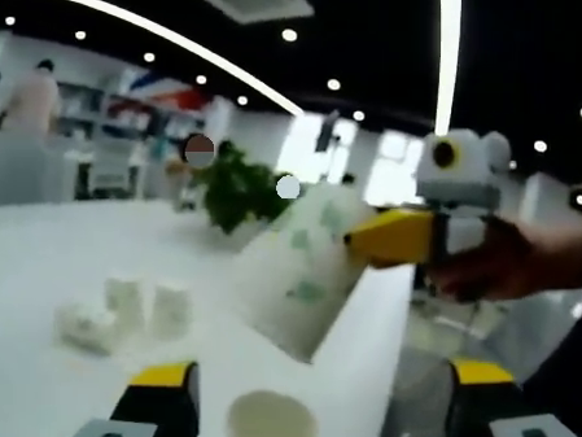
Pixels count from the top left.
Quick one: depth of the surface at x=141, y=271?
1.8ft

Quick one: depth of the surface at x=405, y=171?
16.4ft

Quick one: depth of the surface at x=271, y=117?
20.1ft

